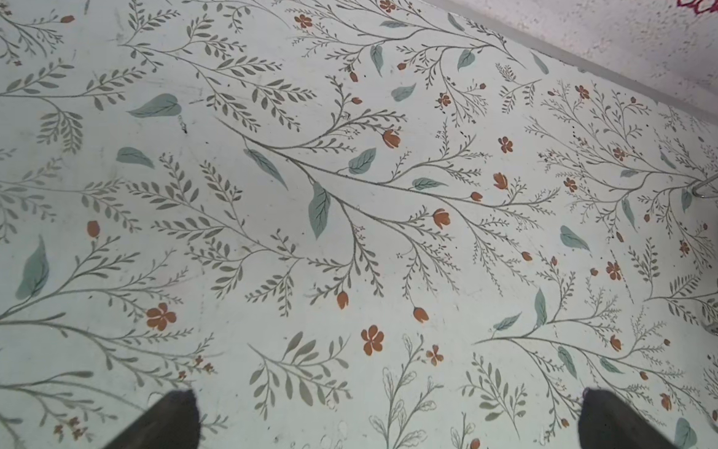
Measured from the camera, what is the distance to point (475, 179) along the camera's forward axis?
0.352m

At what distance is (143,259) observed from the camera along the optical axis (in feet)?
0.853

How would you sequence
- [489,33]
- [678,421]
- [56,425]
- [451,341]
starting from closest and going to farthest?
[56,425] → [451,341] → [678,421] → [489,33]

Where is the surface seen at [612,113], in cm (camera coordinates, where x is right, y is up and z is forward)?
(28.9, 11.9, 43.9)

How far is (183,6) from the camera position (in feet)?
1.073

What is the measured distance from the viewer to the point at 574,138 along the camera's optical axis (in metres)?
0.407

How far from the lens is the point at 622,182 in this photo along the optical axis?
40.5 centimetres

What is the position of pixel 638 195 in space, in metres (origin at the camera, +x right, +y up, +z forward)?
(0.291, 0.029, 0.406)

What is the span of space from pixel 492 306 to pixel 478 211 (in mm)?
74

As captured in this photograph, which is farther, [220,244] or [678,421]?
[678,421]

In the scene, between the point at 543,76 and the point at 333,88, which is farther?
the point at 543,76

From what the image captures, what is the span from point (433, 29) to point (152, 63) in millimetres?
258

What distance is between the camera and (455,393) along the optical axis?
0.286 m

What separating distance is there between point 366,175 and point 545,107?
8.77 inches

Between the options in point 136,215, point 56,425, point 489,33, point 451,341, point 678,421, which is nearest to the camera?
point 56,425

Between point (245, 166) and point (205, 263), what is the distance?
0.068m

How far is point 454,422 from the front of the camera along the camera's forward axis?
279mm

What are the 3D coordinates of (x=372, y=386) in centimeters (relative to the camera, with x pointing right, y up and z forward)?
(1.0, -9.4, 27.2)

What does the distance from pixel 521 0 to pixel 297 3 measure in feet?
0.874

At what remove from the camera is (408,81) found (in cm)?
36.8

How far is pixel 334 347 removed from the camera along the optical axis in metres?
0.274

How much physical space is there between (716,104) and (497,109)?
383 millimetres

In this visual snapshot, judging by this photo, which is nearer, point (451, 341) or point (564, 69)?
point (451, 341)
